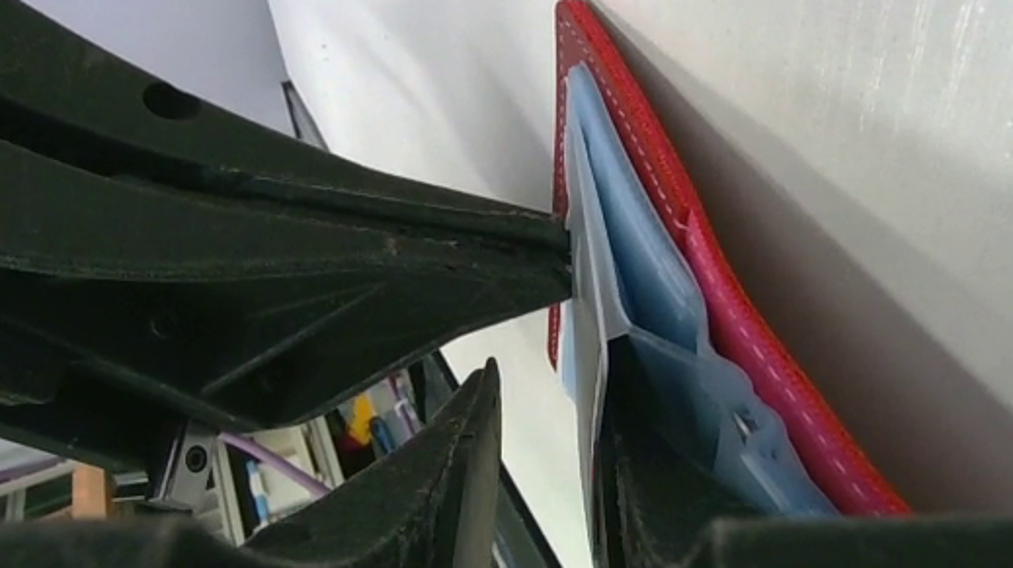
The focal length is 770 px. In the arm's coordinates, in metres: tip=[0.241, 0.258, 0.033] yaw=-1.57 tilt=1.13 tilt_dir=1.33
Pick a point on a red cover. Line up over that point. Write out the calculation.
Red cover: at (830, 453)
Going straight down, the gripper lands at: (584, 370)
Gap right in the image ≈ 0.060 m
Gap up in the image ≈ 0.038 m (measured parallel to the ground, though from here the point appears below the landing spot)
Image right, in the arm's axes = (cos(yaw), sin(yaw)) = (cos(-1.57), sin(-1.57)) = (0.001, -1.000)
Image up, in the arm's axes = (-sin(yaw), cos(yaw)) = (1.000, 0.001)
Move = gap right × image right + gap up × image up = 0.060 × (0.001, -1.000) + 0.038 × (1.000, 0.001) = (0.038, -0.060) m
New position = tip + move = (0.241, 0.258) + (0.038, -0.060) = (0.279, 0.198) m
Length of the move = √(0.038² + (-0.060)²) = 0.071 m
Already lined up (within 0.02 m)? 0.071 ≥ 0.02, so no
